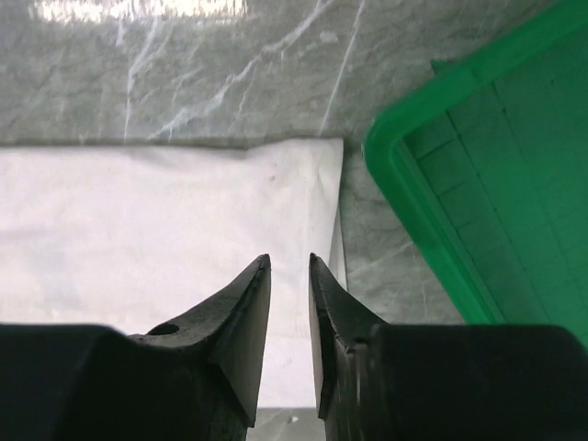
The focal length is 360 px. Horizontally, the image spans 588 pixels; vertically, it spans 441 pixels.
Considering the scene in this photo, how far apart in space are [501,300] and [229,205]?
200mm

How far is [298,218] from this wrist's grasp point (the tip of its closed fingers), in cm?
8.0

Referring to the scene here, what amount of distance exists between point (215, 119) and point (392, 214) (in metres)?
0.121

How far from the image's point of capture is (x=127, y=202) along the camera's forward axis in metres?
0.224

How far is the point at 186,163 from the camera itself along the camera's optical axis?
0.693 ft

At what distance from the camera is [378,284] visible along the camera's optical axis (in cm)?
25.4

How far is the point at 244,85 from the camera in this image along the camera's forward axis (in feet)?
0.636

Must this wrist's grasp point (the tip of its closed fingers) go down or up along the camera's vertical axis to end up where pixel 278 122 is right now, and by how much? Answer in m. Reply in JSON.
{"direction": "up", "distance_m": 0.072}

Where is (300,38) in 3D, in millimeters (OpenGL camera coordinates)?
(0, 91, -182)

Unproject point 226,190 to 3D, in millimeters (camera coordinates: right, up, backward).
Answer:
(-46, 17, -222)

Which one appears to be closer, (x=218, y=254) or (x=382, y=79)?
(x=382, y=79)

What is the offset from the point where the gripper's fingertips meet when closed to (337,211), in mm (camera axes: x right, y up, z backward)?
(28, 23, -79)

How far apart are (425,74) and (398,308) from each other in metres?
0.160

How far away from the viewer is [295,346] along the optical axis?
0.286m

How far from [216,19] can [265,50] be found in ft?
0.093

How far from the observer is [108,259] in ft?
0.806

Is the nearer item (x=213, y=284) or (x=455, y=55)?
(x=455, y=55)

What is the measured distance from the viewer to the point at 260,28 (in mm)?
181

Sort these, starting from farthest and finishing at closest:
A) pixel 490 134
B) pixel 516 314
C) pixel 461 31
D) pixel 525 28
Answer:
pixel 516 314 → pixel 490 134 → pixel 461 31 → pixel 525 28

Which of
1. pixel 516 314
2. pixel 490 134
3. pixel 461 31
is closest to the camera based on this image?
pixel 461 31

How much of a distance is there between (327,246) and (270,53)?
12.2 cm

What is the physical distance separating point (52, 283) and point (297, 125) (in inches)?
8.29

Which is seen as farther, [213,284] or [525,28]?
[213,284]

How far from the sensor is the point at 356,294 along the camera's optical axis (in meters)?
0.259

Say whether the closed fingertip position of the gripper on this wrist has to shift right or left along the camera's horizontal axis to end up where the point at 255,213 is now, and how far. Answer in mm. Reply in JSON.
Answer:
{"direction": "left", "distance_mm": 24}

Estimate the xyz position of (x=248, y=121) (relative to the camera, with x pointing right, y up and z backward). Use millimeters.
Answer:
(-30, 54, -203)

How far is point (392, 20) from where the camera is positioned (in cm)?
17.7
